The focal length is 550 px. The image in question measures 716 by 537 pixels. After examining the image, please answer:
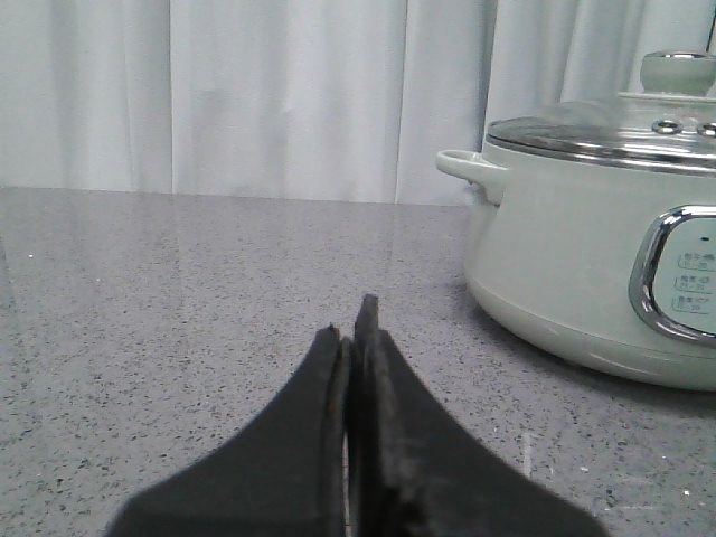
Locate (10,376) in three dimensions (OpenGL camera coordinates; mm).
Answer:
(-198, -75, -314)

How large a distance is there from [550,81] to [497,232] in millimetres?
481

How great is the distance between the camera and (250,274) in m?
0.488

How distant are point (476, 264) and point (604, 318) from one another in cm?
10.1

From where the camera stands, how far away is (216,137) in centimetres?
76.2

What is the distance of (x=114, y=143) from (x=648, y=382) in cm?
70.9

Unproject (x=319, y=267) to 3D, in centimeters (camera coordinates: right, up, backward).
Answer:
(-3.7, -2.3, -51.2)

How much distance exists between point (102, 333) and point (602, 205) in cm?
32.1

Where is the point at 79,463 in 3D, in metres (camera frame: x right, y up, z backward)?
(-0.125, -0.098, -0.247)

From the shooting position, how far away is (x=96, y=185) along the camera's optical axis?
0.786m

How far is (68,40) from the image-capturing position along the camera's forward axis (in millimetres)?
717

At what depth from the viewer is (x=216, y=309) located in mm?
413

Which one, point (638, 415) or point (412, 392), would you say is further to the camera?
point (638, 415)

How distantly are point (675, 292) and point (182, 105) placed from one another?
64.6 cm

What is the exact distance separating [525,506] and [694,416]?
0.990 feet

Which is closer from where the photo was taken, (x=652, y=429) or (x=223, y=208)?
(x=652, y=429)

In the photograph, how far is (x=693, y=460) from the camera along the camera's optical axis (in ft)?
0.873

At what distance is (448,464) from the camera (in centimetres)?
6.8

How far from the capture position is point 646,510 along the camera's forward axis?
9.19 inches

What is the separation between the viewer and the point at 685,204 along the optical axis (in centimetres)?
27.6

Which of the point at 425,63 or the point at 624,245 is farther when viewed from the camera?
the point at 425,63

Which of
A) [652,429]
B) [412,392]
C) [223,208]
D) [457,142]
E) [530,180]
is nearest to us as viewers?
[412,392]

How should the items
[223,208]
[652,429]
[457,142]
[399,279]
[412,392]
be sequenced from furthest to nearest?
[457,142]
[223,208]
[399,279]
[652,429]
[412,392]
